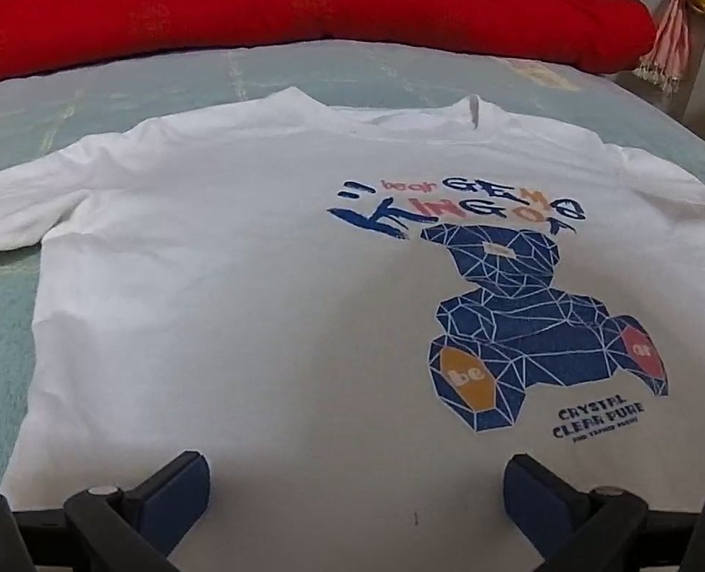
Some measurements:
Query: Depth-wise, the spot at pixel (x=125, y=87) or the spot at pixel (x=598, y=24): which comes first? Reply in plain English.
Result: The spot at pixel (x=125, y=87) is nearer the lens.
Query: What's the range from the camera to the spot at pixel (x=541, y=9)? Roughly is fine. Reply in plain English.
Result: About 71 cm from the camera.
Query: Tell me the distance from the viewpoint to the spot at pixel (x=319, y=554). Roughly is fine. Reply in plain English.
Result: Close to 13 cm.
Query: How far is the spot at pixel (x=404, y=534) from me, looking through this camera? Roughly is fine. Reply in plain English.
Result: The depth is 13 cm.
